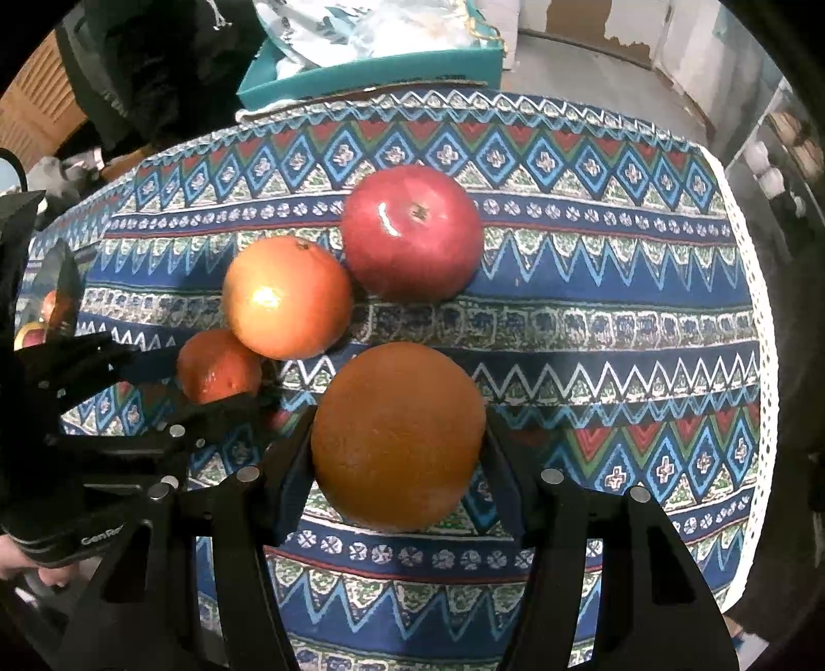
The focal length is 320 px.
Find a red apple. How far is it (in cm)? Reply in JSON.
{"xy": [411, 227], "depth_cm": 12.9}
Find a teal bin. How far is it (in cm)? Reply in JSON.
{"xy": [353, 80], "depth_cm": 30.0}
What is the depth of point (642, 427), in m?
0.136
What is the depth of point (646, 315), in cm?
15.2
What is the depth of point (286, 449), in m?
0.086
